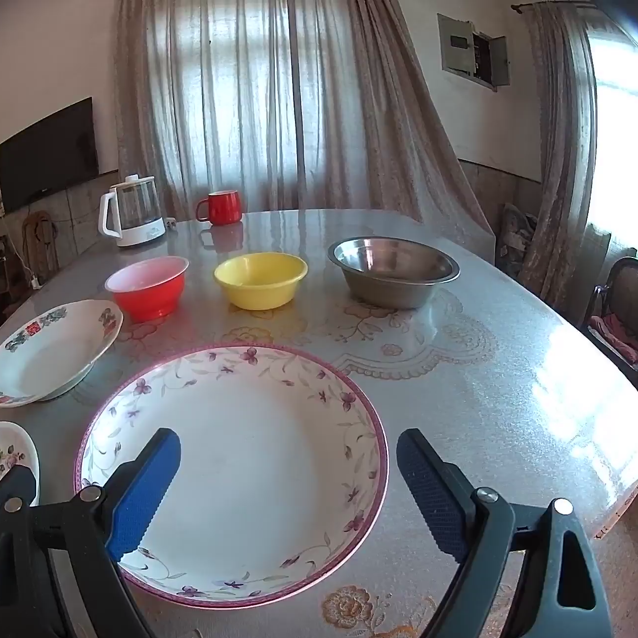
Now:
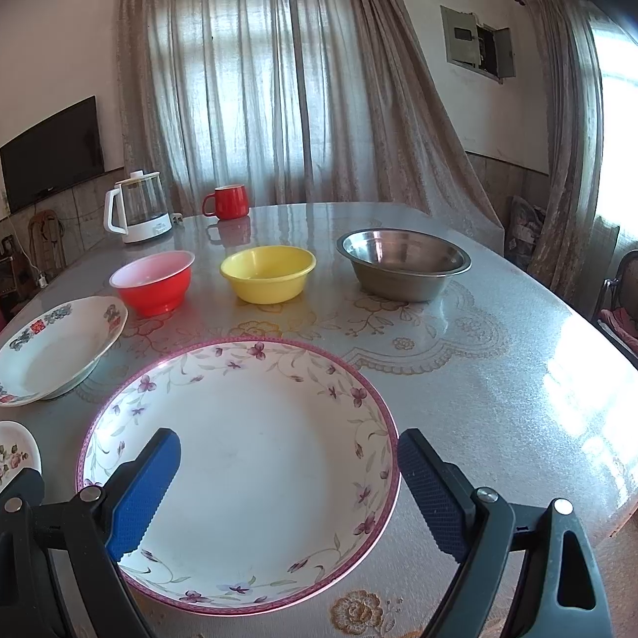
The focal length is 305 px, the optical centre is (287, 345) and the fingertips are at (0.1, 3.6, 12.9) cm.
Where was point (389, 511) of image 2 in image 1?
[376, 510]
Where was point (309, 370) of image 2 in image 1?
[300, 375]
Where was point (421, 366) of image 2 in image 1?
[409, 371]
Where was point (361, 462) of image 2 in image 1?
[350, 463]
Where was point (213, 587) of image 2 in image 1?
[208, 583]
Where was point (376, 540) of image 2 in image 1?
[364, 537]
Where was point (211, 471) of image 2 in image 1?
[206, 472]
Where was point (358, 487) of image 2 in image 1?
[347, 487]
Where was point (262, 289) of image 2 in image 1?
[254, 296]
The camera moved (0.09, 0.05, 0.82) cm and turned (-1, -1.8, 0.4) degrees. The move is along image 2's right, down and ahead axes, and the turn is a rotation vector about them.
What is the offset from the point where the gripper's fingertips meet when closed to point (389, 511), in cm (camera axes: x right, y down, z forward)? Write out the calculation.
In image 1: (376, 510)
Lens distortion: too large to triangulate
Depth by eye ≈ 12.5 cm
Right of the camera ≈ 4.9 cm
Down from the camera ≈ 8.0 cm
From the fingertips = (right, down, depth) - fingertips = (4.9, 8.0, 12.5) - (0.1, 3.6, 12.9) = (4.8, 4.4, -0.4) cm
Between the fingers? no
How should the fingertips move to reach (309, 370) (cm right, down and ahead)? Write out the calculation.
In image 1: (300, 375)
Lens distortion: small
Without the rotation = (300, 375) rotated by (1, 1.8, -0.4) degrees = (310, 370)
Shift in x = 310 - 309 = 1 px, too small to triangulate
Depth by eye ≈ 23.3 cm
Right of the camera = (x - centre x) × depth / focal length = (309 - 287) × 23.3 / 305 = 1.7 cm
Down from the camera = (y - centre y) × depth / focal length = (370 - 345) × 23.3 / 305 = 1.9 cm
From the fingertips = (right, down, depth) - fingertips = (1.7, 1.9, 23.3) - (0.1, 3.6, 12.9) = (1.6, -1.7, 10.4) cm
Between the fingers? no
